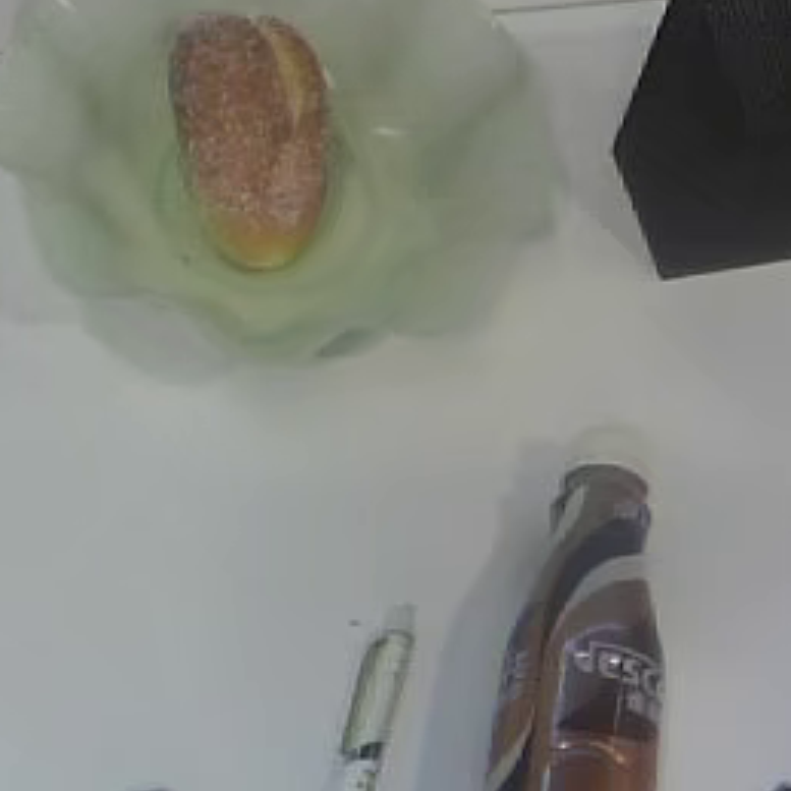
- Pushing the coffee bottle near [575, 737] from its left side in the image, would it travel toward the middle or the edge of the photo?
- The edge.
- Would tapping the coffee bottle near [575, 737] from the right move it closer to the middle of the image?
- Yes.
